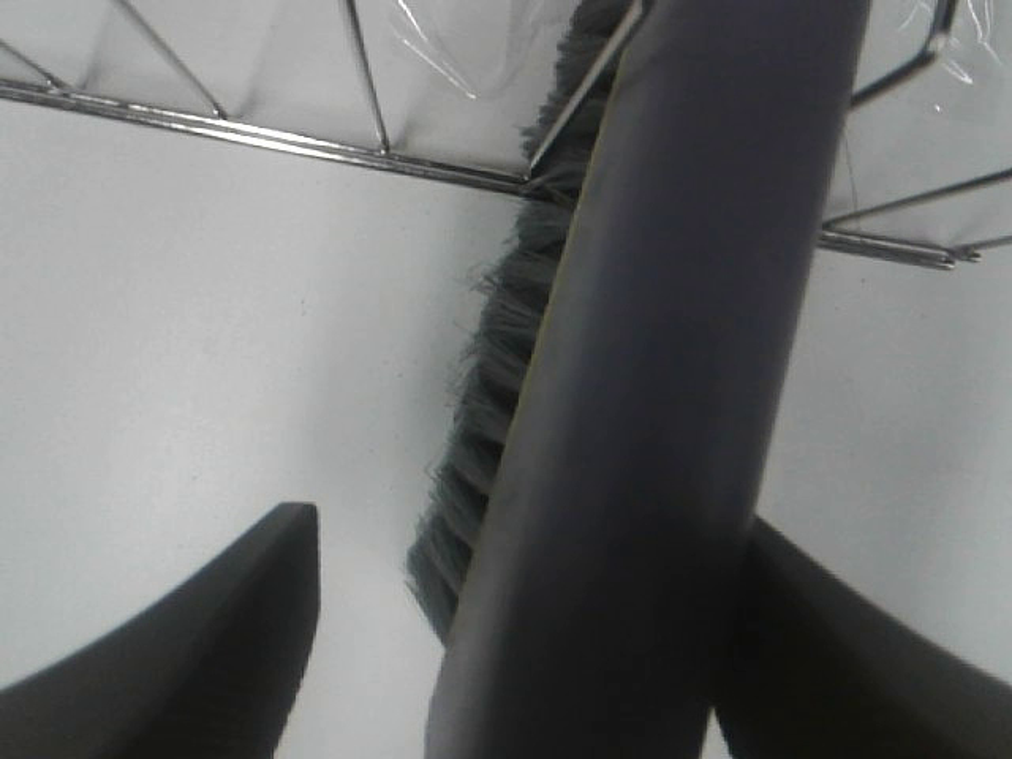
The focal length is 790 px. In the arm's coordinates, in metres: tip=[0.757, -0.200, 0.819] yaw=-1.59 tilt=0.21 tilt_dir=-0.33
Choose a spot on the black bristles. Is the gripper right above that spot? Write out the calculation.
Black bristles: pixel (489, 397)
Going straight down, the gripper lands at: (508, 557)
Error right in the picture ≈ 0.002 m
Error up in the picture ≈ 0.007 m
Picture right, in the arm's axes = (cos(yaw), sin(yaw)) = (cos(-1.59), sin(-1.59)) = (-0.019, -1.000)
Picture up, in the arm's axes = (-sin(yaw), cos(yaw)) = (1.000, -0.019)
Move = error right × picture right + error up × picture up = 0.002 × (-0.019, -1.000) + 0.007 × (1.000, -0.019) = (0.007, -0.002) m
Goal = tip + move = (0.757, -0.200) + (0.007, -0.002) = (0.764, -0.202) m
Length of the move = √(0.007² + (-0.002)²) = 0.007 m
Lined up (within 0.02 m)? 0.007 < 0.02, so yes
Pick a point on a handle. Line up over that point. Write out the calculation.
Handle: pixel (664, 397)
Going straight down, the gripper lands at: (508, 557)
Error right in the picture ≈ 0.017 m
Error up in the picture ≈ 0.029 m
Picture right, in the arm's axes = (cos(yaw), sin(yaw)) = (cos(-1.59), sin(-1.59)) = (-0.019, -1.000)
Picture up, in the arm's axes = (-sin(yaw), cos(yaw)) = (1.000, -0.019)
Move = error right × picture right + error up × picture up = 0.017 × (-0.019, -1.000) + 0.029 × (1.000, -0.019) = (0.029, -0.018) m
Goal = tip + move = (0.757, -0.200) + (0.029, -0.018) = (0.786, -0.218) m
Length of the move = √(0.029² + (-0.018)²) = 0.034 m
Lined up already (within 0.02 m)? 0.034 ≥ 0.02, so no
